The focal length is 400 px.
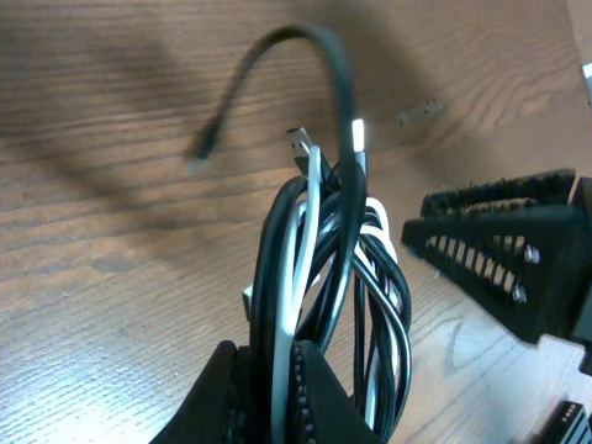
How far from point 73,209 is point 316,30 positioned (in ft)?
0.809

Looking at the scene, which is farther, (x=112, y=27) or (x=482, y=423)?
(x=482, y=423)

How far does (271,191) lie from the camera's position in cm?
30.4

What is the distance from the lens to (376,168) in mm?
378

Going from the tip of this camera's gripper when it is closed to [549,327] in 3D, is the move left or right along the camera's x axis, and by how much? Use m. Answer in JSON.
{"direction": "right", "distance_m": 0.120}

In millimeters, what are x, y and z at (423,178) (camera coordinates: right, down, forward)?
(130, -45, 421)

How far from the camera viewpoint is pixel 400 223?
39.3 centimetres

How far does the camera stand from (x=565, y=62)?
27.22 inches

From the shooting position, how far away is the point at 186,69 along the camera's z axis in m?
0.270

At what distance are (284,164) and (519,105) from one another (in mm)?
426

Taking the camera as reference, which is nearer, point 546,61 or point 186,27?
point 186,27

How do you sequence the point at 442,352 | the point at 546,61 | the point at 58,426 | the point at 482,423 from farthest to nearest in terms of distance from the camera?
1. the point at 546,61
2. the point at 482,423
3. the point at 442,352
4. the point at 58,426

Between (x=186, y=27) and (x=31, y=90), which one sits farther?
(x=186, y=27)

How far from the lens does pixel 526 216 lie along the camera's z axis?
0.609 feet

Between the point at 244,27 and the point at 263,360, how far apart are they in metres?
0.281

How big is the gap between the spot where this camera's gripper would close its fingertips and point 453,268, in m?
0.150

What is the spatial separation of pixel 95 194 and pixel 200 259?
7.7cm

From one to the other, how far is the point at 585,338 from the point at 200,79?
25.9 cm

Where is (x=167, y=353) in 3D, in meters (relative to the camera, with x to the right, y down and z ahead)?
(-0.081, 0.082, 0.244)

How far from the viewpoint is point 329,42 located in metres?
0.351

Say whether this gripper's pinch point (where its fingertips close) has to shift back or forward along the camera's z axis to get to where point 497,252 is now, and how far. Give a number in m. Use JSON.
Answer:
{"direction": "forward", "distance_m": 0.106}

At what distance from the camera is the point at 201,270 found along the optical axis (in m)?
0.263

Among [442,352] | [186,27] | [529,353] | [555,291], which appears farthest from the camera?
[529,353]

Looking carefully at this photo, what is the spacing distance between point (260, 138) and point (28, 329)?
0.194m

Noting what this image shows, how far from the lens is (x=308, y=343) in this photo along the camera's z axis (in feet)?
0.297

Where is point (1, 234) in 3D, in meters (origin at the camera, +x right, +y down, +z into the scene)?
(-0.153, 0.007, 0.196)

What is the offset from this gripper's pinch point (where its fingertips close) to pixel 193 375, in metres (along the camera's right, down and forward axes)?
(-0.059, 0.065, 0.158)
